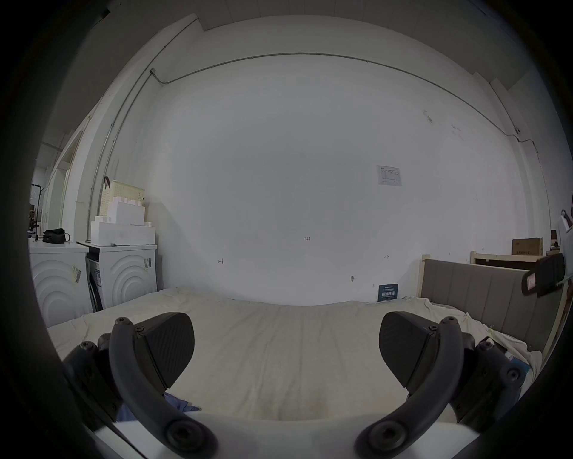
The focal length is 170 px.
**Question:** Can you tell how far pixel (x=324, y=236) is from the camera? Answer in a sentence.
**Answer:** It's roughly 116.7 cm from the lens.

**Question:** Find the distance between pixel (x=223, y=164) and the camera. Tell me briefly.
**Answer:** Around 126.2 cm.

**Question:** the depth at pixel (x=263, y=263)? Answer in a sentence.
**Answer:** The depth is 118.2 cm.

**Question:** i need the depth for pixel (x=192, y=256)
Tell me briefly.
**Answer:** Depth: 123.1 cm.

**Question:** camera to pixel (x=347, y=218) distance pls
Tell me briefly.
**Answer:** Looks like 116.2 cm.

